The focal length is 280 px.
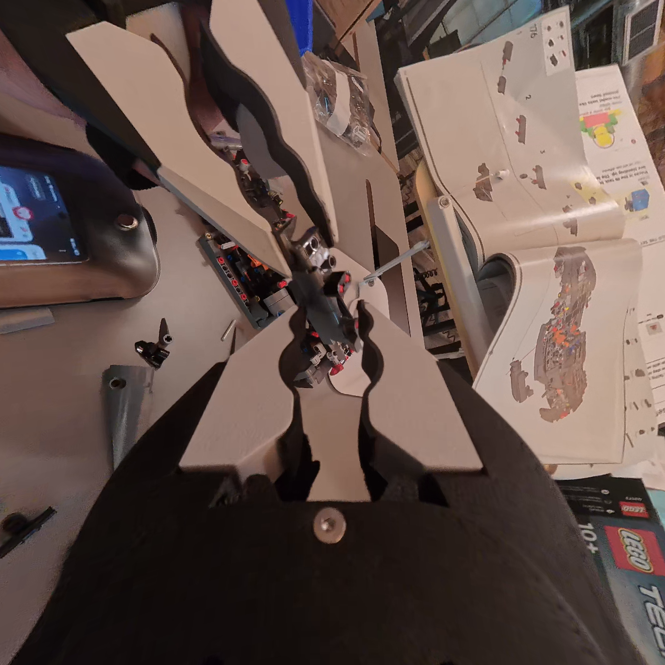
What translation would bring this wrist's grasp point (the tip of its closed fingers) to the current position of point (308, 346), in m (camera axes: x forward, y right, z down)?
(0.147, -0.026, 0.030)

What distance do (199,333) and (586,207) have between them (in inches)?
17.08

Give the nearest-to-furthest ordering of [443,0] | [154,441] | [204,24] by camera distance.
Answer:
1. [154,441]
2. [204,24]
3. [443,0]

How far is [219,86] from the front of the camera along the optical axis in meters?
0.121

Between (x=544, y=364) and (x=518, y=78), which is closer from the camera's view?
(x=544, y=364)

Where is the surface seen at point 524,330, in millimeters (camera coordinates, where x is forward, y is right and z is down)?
(266, 183, -2)

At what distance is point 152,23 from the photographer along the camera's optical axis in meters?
0.108

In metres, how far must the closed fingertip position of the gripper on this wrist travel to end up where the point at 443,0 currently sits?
1.722

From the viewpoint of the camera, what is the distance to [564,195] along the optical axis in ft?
1.047

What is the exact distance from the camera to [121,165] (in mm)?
122

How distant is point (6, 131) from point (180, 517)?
28.1cm

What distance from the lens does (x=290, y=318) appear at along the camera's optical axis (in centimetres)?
11.6

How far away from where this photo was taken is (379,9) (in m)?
0.980

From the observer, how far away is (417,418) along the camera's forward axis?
7.4 centimetres

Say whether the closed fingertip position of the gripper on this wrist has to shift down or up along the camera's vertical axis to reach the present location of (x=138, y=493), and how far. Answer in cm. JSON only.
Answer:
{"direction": "down", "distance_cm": 4.8}

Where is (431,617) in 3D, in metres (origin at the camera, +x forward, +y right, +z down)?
(0.040, 0.014, 0.041)

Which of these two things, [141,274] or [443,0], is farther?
[443,0]

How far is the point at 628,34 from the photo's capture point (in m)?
3.553

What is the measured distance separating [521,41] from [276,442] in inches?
19.10

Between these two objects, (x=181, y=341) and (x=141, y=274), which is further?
(x=181, y=341)

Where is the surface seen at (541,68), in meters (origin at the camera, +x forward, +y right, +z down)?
(0.317, 0.237, -0.300)

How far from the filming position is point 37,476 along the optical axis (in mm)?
154

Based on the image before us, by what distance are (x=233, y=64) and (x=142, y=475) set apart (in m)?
0.143

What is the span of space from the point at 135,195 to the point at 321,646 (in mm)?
276

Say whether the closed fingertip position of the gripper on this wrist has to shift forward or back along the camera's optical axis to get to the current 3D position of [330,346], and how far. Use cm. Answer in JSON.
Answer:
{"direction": "forward", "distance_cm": 14.4}

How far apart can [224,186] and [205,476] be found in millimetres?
104

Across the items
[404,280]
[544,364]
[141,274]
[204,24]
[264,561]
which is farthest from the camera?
[404,280]
